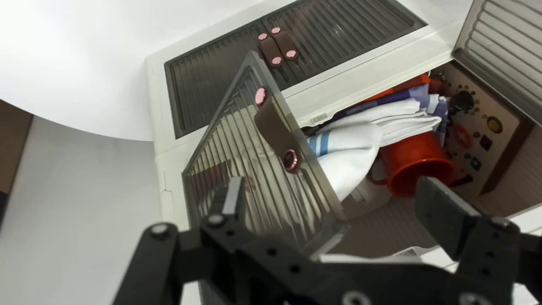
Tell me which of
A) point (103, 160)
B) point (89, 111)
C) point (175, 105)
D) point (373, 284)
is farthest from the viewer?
point (103, 160)

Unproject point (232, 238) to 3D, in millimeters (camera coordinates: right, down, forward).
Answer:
(-13, 29, 105)

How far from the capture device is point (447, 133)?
49.6 cm

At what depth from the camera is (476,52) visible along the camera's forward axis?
0.37 m

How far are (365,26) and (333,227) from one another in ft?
1.25

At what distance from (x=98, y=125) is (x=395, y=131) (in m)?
0.61

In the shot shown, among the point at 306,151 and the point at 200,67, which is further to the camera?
the point at 200,67

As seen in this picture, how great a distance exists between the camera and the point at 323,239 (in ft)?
0.65

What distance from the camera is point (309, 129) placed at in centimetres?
42.1

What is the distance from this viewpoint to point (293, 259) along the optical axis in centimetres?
8.8

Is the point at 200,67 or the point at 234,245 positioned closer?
the point at 234,245

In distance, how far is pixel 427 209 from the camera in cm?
14.9

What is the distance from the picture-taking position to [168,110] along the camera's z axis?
487 mm

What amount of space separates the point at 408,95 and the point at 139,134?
1.948ft

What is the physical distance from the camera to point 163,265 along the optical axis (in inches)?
3.56

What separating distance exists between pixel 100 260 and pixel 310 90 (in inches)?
24.68

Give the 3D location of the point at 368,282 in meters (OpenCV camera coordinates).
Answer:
(0.027, 0.036, 0.087)

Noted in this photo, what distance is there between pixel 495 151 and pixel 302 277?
0.44 metres

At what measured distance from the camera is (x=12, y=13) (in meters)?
0.49

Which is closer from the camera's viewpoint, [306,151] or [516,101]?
[306,151]

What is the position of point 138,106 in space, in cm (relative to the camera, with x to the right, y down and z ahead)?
(-28.9, -10.2, 68.1)

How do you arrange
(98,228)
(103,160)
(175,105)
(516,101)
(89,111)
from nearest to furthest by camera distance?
(516,101), (175,105), (89,111), (98,228), (103,160)

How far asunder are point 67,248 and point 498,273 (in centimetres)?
90.1
